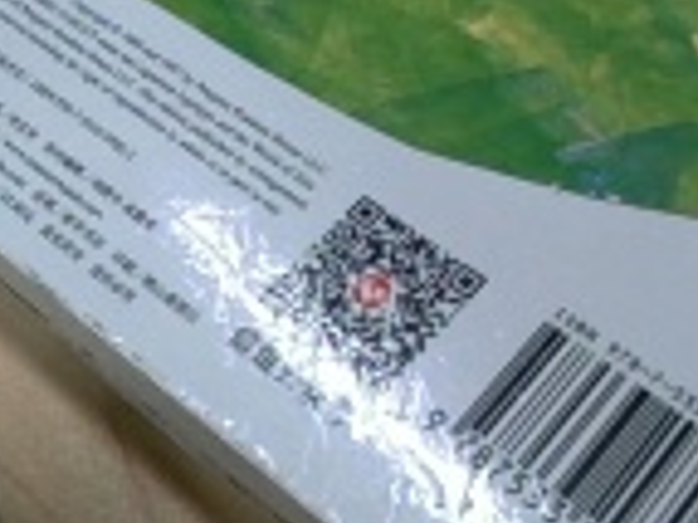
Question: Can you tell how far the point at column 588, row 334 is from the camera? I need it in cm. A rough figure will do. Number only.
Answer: 8

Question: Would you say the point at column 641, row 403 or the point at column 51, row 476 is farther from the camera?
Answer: point at column 51, row 476

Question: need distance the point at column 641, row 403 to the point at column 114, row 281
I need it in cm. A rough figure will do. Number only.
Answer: 4

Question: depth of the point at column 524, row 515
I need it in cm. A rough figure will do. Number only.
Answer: 8

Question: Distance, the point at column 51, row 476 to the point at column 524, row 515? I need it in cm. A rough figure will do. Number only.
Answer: 5

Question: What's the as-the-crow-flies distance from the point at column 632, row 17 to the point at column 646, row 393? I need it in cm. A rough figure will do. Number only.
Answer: 4

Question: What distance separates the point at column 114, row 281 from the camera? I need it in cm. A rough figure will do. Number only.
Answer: 9

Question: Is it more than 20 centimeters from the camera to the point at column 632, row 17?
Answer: no

